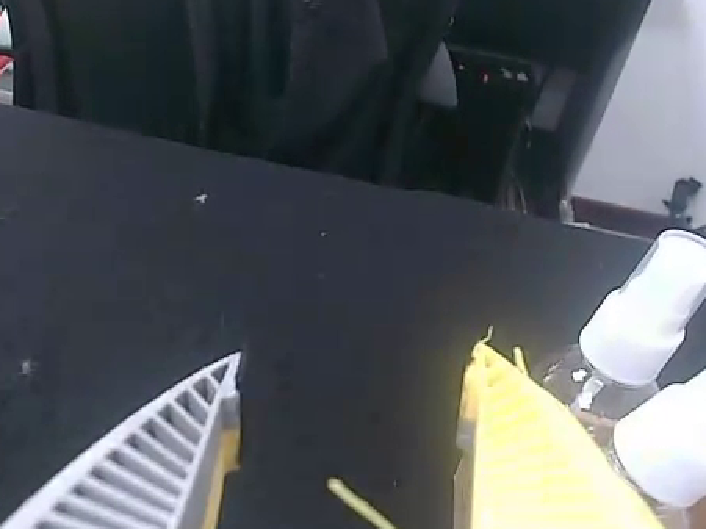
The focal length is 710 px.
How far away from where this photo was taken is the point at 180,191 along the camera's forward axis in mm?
430

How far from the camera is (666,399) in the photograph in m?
0.175

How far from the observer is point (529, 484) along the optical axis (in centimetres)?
9.5

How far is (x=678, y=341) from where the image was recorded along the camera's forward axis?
20.2 centimetres

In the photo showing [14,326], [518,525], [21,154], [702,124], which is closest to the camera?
[518,525]

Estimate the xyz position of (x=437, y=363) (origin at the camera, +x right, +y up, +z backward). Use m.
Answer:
(0.041, -0.049, -0.352)

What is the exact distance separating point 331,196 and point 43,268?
17.8 centimetres

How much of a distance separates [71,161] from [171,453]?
0.381m

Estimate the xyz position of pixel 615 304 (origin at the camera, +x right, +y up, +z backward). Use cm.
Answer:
(7.5, -1.1, -20.7)

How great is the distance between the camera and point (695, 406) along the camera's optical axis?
166mm

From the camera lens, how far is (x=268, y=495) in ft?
0.919

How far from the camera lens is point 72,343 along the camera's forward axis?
1.059 ft

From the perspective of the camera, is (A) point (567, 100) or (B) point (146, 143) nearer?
(B) point (146, 143)

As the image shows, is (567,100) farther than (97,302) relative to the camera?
Yes

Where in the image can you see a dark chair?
(296, 16)

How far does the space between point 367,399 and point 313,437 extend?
33mm

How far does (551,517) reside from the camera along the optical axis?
8.9 cm

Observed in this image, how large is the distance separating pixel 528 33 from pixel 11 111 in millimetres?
1308
